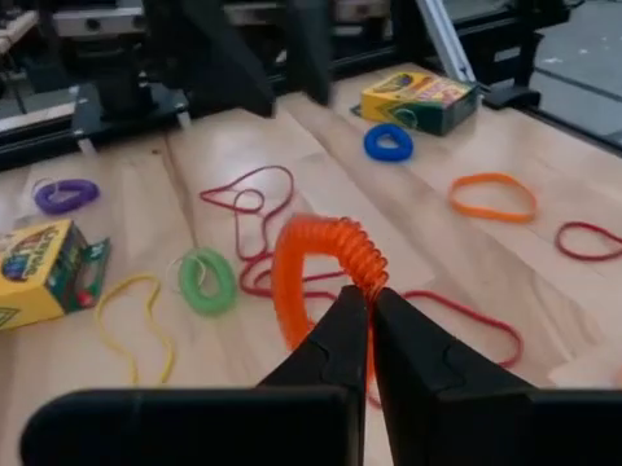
Operator: Next: the spot at (35, 185) or the coil at (367, 271), which is closer to the camera?
Robot: the coil at (367, 271)
Operator: Report the depth value at the spot at (481, 242). [millimeters]
Robot: 271 mm
Operator: Where along the depth axis is the spot at (516, 218), counting from the camera in millimeters?
Robot: 280 mm
Operator: Say whether the spot at (613, 21) sits closer to the lens than the spot at (82, 172) does. Reply YES or NO.
Robot: NO
Operator: What distance separates the spot at (452, 245) from the camera in millimeters?
Robot: 273 mm
Operator: Would the spot at (429, 108) be more than 600 mm from the camera in this shot? Reply YES or NO.
Robot: NO
Operator: In the actual world, the coil at (367, 271) is how far from the spot at (613, 21) in millimeters?
Robot: 3725 mm
